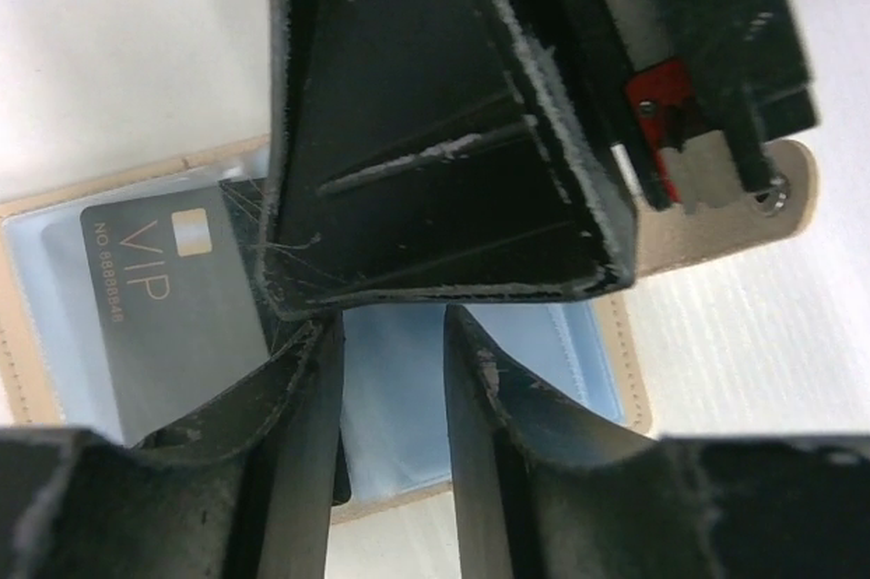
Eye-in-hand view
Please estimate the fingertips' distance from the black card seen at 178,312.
54 mm
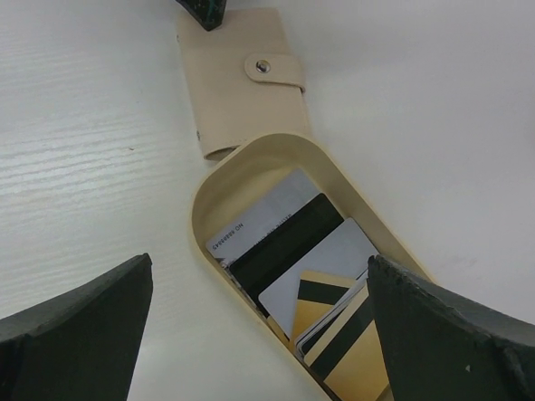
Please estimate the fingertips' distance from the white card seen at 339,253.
123 mm
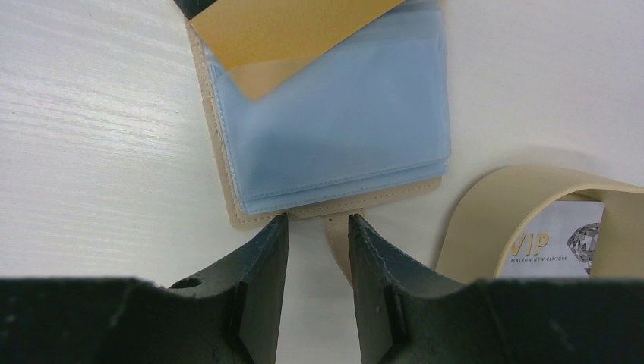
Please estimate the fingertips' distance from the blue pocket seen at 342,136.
40 mm
